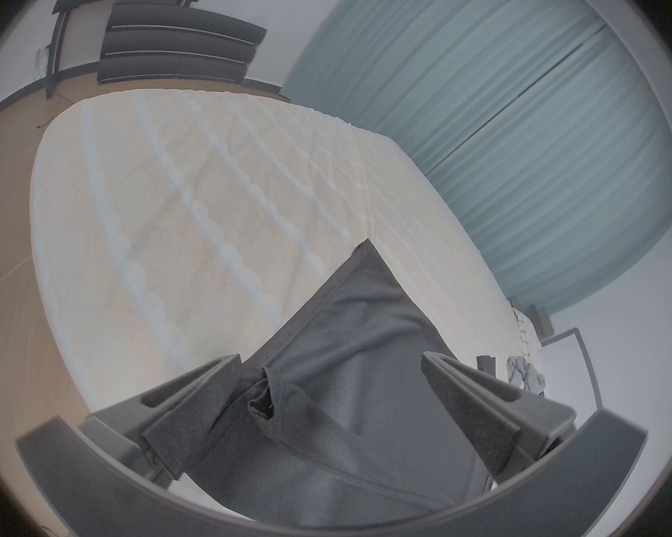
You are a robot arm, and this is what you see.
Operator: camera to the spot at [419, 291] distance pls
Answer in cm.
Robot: Around 34cm
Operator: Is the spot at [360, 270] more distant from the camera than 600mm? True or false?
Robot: False
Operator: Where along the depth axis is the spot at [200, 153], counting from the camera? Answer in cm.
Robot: Around 18cm
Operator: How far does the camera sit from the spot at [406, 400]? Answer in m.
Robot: Around 0.20m
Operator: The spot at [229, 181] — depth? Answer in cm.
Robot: Around 20cm
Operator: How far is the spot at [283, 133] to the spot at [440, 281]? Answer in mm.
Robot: Around 457mm
